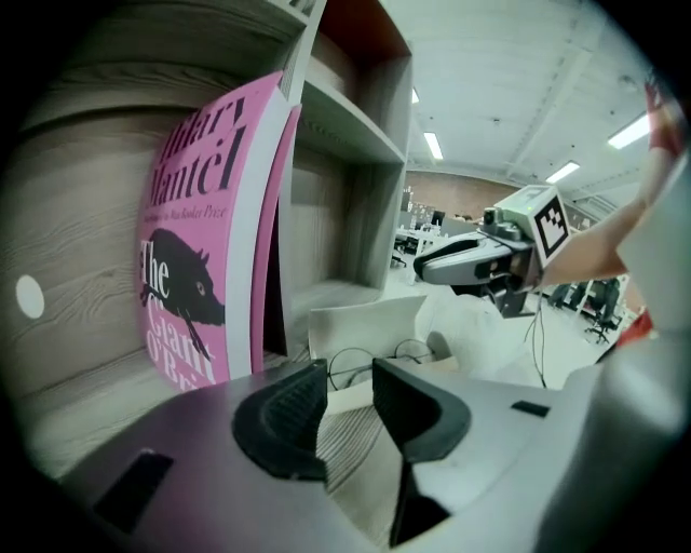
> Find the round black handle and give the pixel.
There isn't a round black handle in this view.
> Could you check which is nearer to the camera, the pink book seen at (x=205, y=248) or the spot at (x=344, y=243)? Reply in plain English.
Of the two, the pink book seen at (x=205, y=248) and the spot at (x=344, y=243), the one nearest the camera is the pink book seen at (x=205, y=248).
